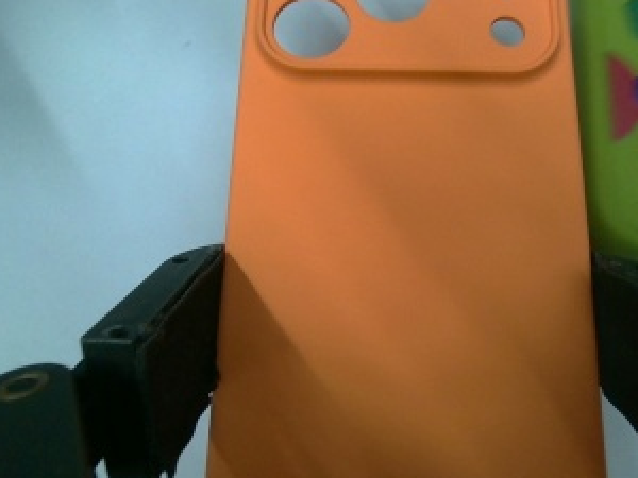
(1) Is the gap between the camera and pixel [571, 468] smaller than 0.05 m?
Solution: No.
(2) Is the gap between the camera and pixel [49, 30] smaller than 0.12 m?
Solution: No.
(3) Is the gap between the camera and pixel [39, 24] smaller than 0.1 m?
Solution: No.
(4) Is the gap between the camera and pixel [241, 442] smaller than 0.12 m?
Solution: Yes.
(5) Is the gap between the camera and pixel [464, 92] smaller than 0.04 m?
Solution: No.
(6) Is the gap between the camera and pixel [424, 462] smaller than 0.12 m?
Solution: Yes.
